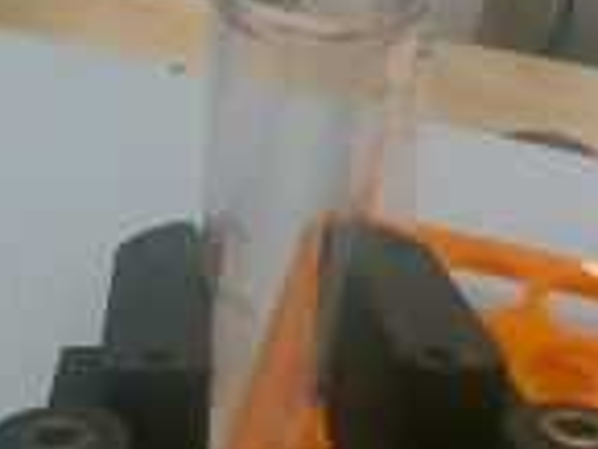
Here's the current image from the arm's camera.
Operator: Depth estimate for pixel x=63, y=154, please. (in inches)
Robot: ~13.2 inches
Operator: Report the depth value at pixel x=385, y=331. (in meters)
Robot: ~0.082 meters
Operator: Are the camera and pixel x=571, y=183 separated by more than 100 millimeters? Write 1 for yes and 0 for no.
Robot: 1
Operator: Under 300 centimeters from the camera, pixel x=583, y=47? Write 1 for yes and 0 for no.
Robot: 1
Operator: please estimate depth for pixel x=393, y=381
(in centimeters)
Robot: ~7.8 centimeters
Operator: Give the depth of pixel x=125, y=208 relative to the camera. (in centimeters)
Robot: ~31.1 centimeters
